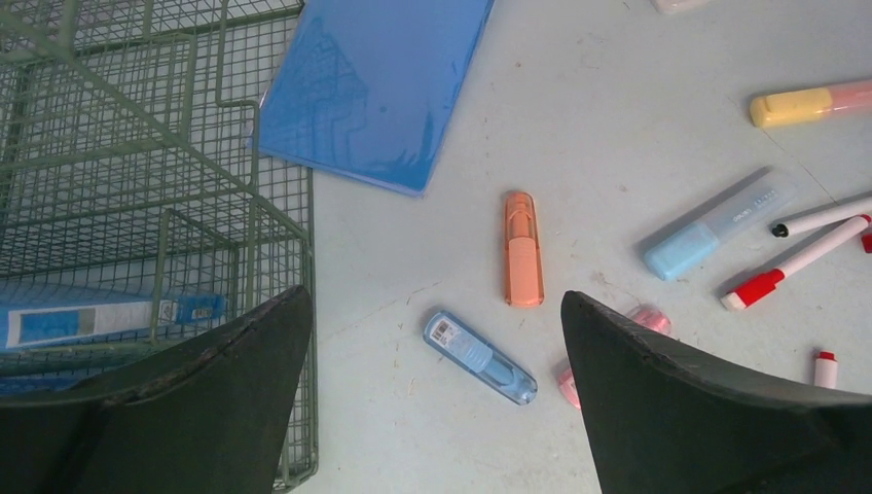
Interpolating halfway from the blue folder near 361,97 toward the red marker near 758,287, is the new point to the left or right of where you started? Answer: right
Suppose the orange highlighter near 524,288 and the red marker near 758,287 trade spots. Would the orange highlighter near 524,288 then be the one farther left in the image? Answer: no
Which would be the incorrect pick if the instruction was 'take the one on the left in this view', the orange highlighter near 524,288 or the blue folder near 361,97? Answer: the orange highlighter
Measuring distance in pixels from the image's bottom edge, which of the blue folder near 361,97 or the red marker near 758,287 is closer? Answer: the red marker
